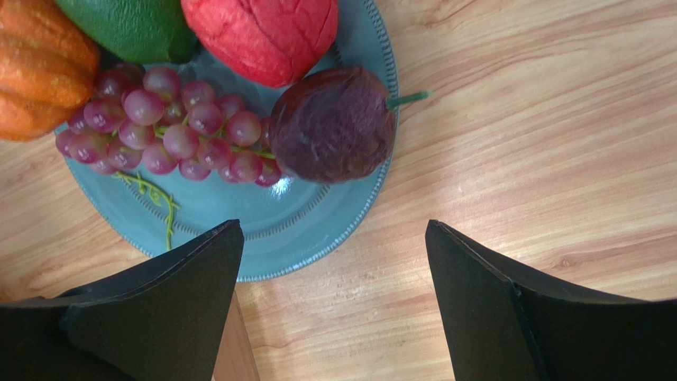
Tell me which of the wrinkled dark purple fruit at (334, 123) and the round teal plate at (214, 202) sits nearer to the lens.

The wrinkled dark purple fruit.

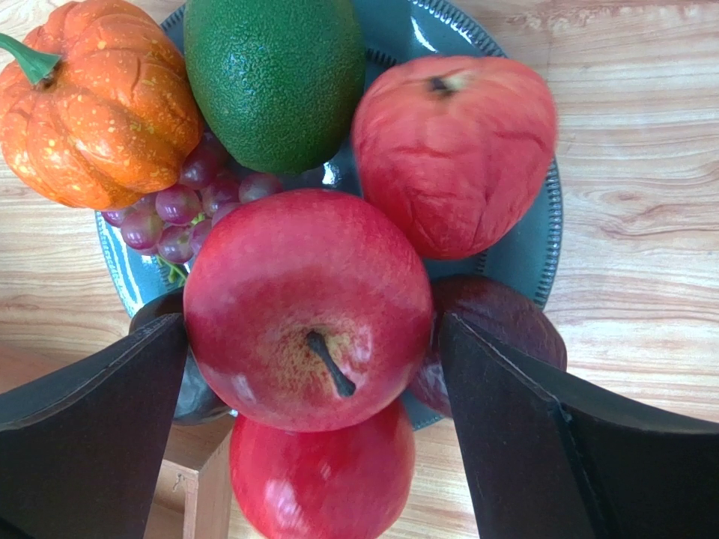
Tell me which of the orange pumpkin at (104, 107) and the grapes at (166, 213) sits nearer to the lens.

The orange pumpkin.

